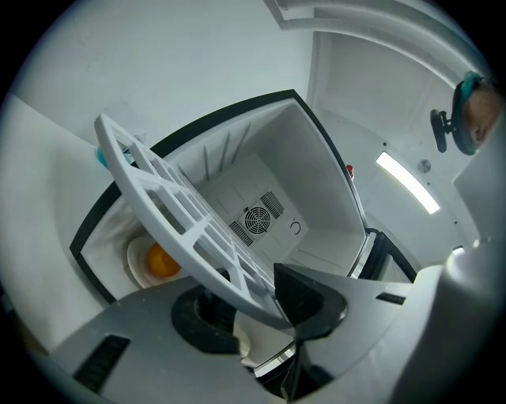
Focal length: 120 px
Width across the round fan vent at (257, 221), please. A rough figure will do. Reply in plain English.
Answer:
The breadth of the round fan vent at (257, 221) is about 0.08m.
